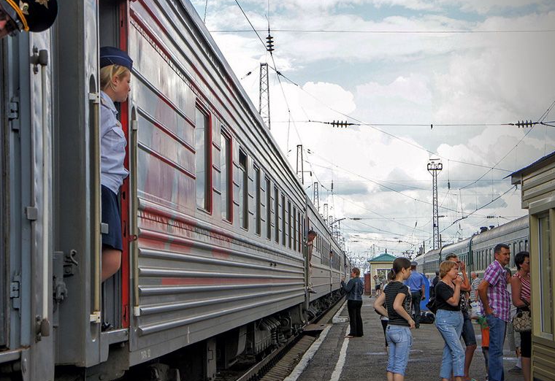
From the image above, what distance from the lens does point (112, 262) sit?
15.7 feet

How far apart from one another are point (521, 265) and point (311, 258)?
10.3 m

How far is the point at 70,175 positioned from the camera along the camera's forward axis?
4281mm

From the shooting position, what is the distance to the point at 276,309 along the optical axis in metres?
13.1

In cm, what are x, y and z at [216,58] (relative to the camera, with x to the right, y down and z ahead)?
(-57, -123, 818)

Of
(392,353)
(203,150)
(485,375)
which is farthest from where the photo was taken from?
(485,375)

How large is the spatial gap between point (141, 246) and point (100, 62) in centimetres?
111

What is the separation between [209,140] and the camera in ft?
25.5

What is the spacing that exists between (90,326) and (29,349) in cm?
70

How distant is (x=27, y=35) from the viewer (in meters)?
3.79

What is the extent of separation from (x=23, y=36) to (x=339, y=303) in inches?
1935

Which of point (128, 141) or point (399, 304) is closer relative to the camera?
point (128, 141)

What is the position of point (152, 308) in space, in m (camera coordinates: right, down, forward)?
(-0.79, 0.74, 5.49)

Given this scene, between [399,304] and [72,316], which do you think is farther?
[399,304]

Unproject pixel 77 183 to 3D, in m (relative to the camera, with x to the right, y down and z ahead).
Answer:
(-0.98, -0.03, 4.28)

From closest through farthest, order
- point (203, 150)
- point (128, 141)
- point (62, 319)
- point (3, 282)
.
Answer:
point (3, 282) → point (62, 319) → point (128, 141) → point (203, 150)

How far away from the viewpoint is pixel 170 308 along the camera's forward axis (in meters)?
6.02

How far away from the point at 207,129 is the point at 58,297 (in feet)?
12.6

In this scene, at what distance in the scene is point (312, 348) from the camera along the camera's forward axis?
17.0m

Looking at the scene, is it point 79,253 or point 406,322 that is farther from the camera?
point 406,322

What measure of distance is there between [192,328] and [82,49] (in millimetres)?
3072

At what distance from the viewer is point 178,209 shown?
639cm

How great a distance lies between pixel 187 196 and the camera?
672cm
